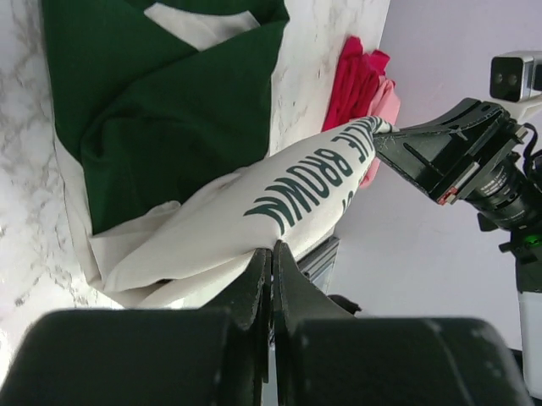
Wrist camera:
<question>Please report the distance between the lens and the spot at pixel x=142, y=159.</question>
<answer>10.6 in</answer>
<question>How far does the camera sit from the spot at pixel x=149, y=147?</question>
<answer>10.7 in</answer>
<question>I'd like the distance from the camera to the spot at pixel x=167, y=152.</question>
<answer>11.5 in</answer>
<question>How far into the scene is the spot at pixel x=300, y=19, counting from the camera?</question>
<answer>16.2 in</answer>
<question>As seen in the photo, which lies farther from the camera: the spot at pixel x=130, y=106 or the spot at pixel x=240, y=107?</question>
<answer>The spot at pixel x=240, y=107</answer>
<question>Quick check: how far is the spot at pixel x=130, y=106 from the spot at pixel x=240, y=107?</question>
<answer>5.4 in</answer>
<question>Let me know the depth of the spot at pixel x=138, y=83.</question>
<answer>9.3 in</answer>
